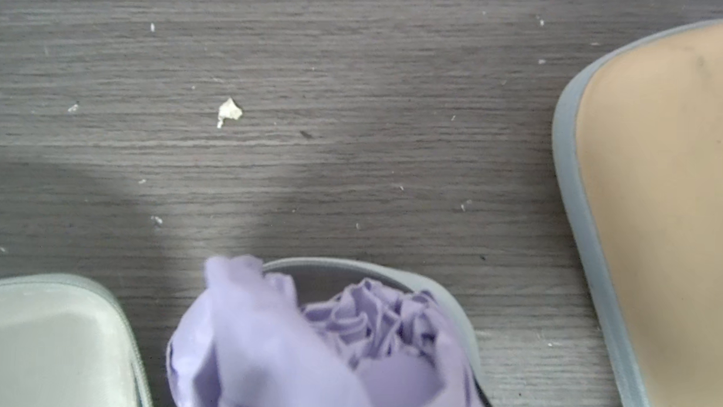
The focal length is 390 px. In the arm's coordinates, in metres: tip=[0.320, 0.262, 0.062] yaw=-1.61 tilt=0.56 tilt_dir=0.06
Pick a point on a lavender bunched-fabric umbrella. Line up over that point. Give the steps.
Lavender bunched-fabric umbrella: at (330, 405)
Going straight down, the gripper lands at: (385, 320)
Gap right in the image ≈ -0.006 m
Gap up in the image ≈ 0.008 m (measured parallel to the ground, though from here the point appears below the landing spot)
Image right, in the arm's axes = (cos(yaw), sin(yaw)) = (cos(-1.61), sin(-1.61)) = (-0.039, -0.999)
Image up, in the arm's axes = (-sin(yaw), cos(yaw)) = (0.999, -0.039)
Move = gap right * image right + gap up * image up = -0.006 * (-0.039, -0.999) + 0.008 * (0.999, -0.039) = (0.008, 0.006) m
Goal = tip + move = (0.320, 0.262) + (0.008, 0.006) = (0.328, 0.268) m
Distance to move = sqrt(0.008^2 + 0.006^2) = 0.010 m
Lined up already (within 0.02 m)? 0.010 < 0.02, so yes
